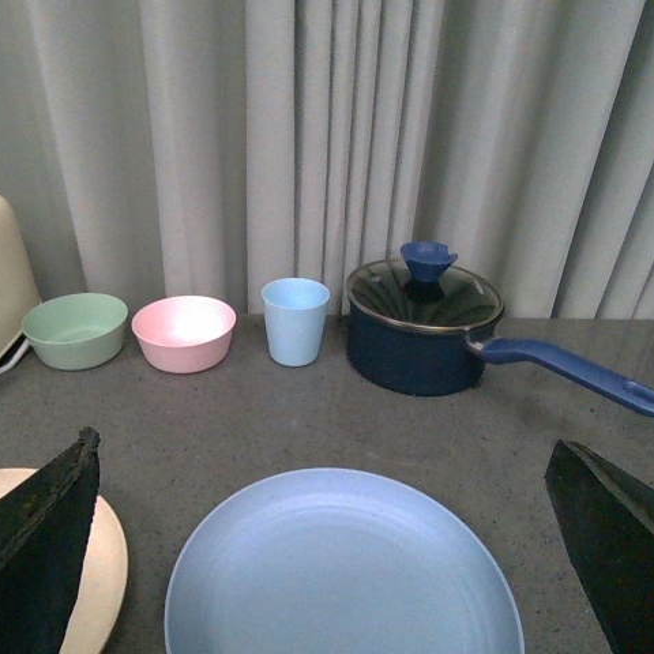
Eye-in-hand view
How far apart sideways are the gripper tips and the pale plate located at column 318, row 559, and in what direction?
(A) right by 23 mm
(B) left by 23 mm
(A) right by 23 mm
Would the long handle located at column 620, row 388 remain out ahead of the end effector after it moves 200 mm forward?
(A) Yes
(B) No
(A) Yes
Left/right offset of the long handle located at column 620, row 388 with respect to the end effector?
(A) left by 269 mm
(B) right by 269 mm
(B) right by 269 mm
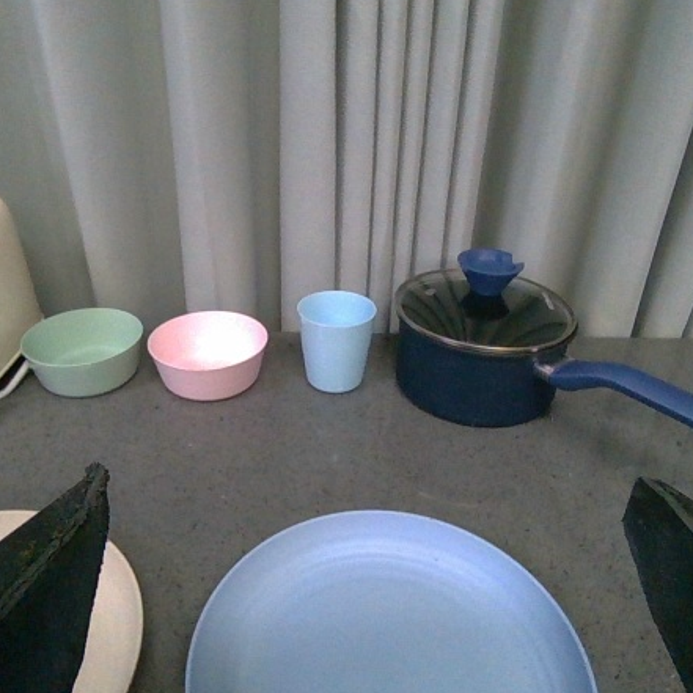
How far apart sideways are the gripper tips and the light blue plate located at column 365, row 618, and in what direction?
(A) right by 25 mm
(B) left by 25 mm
(A) right by 25 mm
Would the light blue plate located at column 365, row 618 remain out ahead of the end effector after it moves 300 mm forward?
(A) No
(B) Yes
(A) No
